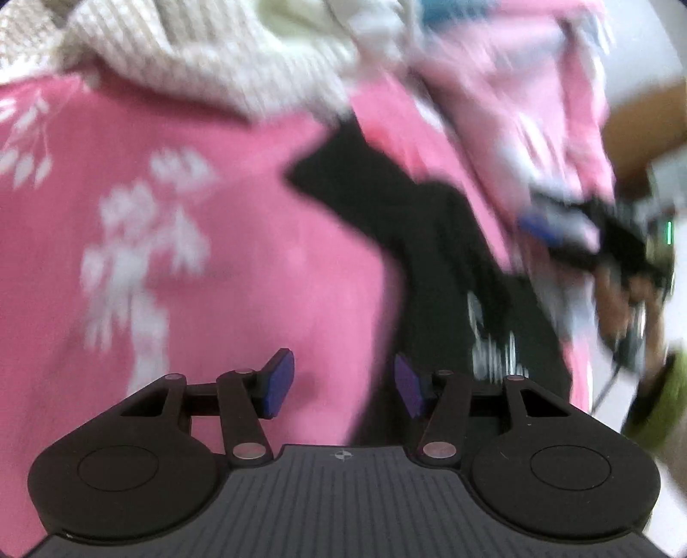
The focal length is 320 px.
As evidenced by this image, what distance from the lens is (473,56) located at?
43.1 cm

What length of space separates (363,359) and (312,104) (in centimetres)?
24.4

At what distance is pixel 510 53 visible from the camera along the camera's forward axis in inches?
17.37

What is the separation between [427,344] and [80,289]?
26.4 centimetres

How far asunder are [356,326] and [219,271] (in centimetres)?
10.7

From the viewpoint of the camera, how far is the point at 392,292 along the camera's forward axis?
0.27 meters

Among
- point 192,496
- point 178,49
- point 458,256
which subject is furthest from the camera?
point 458,256

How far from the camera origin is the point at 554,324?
54.5 centimetres

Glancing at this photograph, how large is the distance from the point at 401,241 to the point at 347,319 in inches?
4.33

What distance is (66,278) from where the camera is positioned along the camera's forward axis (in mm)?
119

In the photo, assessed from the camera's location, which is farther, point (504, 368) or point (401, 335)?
point (504, 368)

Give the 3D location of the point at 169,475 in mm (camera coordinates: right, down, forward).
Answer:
(-34, 37, 51)

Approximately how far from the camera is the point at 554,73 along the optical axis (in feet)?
1.51

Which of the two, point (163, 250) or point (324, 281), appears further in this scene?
point (324, 281)

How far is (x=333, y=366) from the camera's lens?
211mm

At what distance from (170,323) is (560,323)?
0.66 metres

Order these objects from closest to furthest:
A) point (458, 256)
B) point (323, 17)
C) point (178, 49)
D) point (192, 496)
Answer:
1. point (192, 496)
2. point (178, 49)
3. point (323, 17)
4. point (458, 256)

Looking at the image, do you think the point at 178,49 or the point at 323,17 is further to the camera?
the point at 323,17

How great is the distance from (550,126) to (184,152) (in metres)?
0.72

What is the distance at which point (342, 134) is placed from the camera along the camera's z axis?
0.30 meters

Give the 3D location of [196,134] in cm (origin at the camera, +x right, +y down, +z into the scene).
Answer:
(-10.3, -11.3, 20.0)

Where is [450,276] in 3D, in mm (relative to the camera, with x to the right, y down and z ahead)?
(121, -15, 335)

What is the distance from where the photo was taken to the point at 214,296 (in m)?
0.17
